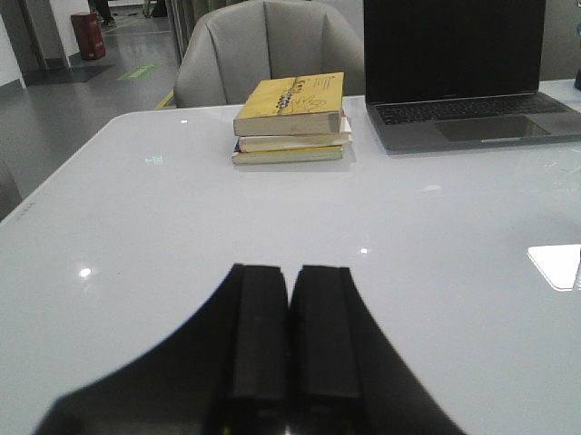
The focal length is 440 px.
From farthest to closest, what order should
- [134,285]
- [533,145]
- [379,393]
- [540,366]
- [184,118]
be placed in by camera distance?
[184,118]
[533,145]
[134,285]
[540,366]
[379,393]

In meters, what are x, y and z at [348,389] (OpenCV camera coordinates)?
(0.009, 0.031, 0.072)

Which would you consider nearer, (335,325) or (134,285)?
(335,325)

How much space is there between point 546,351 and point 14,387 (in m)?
0.37

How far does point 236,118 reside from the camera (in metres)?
0.61

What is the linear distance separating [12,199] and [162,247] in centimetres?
41.1

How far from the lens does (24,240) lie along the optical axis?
48.6cm

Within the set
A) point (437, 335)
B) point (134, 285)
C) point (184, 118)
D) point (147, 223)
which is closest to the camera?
point (437, 335)

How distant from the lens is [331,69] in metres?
1.09

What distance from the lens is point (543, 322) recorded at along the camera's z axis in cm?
32.7

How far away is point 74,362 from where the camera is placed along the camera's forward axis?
1.077ft

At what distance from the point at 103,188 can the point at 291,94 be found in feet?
0.98

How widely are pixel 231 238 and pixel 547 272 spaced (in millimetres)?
288

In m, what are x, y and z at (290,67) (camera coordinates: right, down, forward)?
(-0.003, -0.330, 1.131)

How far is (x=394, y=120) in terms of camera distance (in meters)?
0.71

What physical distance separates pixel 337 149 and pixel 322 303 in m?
0.52

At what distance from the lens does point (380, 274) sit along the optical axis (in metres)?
0.39

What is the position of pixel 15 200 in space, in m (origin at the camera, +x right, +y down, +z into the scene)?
(-0.443, 0.005, 0.723)

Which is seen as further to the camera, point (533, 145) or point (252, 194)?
point (533, 145)

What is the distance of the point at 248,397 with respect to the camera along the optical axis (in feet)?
0.23

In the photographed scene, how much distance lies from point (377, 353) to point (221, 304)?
0.109 ft

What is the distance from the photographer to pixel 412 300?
1.172 ft

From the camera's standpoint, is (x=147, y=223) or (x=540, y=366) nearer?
(x=540, y=366)
